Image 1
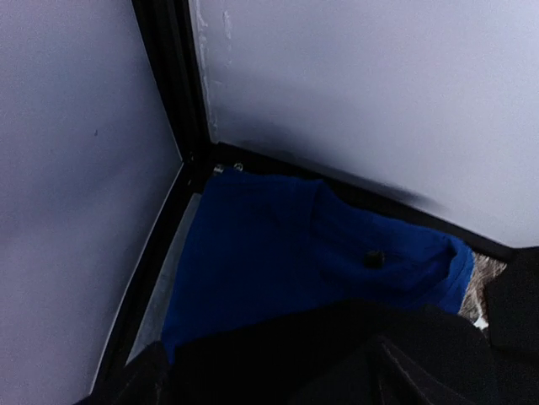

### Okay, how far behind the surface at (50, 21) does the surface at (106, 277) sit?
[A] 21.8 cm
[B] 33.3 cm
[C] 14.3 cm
C

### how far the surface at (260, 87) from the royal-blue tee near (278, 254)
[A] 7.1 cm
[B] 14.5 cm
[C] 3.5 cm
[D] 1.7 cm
B

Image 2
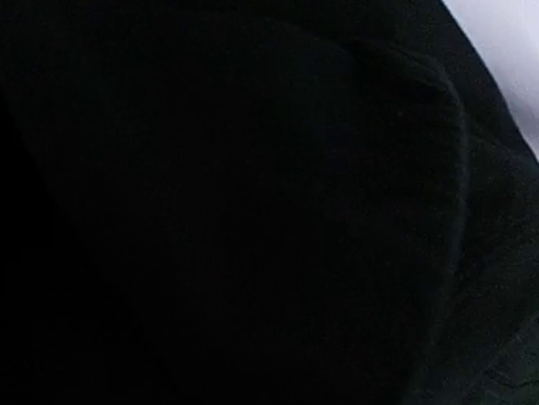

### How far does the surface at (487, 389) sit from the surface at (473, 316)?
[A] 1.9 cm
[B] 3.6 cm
B

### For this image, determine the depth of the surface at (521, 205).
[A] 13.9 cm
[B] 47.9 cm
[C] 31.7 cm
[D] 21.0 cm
A

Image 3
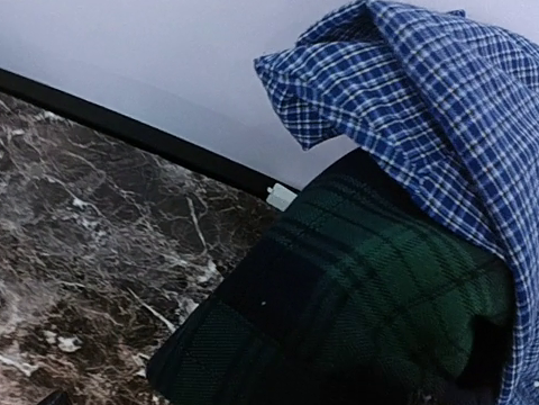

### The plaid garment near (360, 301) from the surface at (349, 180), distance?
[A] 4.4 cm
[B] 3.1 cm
A

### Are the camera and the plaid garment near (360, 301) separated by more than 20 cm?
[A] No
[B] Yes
A

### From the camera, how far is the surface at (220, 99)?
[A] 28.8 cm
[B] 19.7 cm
A

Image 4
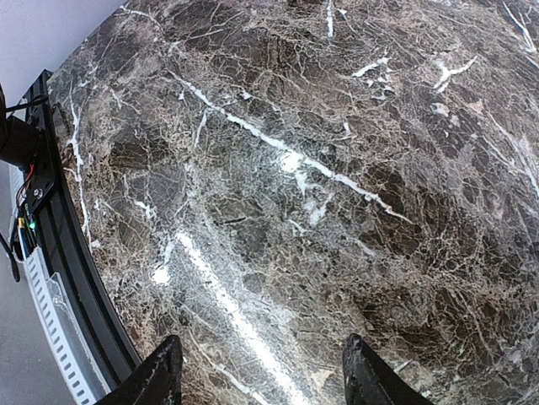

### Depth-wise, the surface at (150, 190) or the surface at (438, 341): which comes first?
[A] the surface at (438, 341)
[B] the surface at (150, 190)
A

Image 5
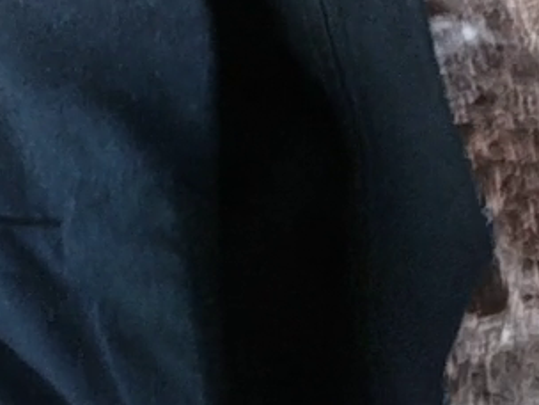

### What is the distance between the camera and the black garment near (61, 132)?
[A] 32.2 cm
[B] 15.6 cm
B

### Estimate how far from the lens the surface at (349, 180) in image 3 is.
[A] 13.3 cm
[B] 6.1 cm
A

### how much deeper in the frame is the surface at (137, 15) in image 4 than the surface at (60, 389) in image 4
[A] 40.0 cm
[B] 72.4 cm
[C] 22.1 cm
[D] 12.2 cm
D

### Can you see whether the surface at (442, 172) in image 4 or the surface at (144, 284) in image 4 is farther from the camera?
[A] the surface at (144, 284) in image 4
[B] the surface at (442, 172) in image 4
A

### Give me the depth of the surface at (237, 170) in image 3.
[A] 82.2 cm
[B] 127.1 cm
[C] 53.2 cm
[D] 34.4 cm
D

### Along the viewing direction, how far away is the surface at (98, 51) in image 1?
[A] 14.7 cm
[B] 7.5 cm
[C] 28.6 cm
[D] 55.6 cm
A

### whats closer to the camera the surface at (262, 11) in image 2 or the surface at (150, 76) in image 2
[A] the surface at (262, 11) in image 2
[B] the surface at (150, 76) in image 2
B

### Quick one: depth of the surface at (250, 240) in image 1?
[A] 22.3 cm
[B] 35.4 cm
A

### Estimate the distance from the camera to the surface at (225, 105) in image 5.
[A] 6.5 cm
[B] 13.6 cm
B

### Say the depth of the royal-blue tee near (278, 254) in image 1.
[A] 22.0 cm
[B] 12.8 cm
A

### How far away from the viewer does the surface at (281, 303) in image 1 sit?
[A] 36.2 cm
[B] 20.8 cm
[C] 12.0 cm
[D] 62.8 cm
B

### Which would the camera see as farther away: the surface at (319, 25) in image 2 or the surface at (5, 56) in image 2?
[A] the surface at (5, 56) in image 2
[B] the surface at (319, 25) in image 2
B

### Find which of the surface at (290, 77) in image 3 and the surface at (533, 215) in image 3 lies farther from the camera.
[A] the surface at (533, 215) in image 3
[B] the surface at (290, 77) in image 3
B

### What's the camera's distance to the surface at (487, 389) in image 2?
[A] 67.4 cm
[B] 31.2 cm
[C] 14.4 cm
C

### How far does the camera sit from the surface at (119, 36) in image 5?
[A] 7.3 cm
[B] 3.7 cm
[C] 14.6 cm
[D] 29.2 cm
C

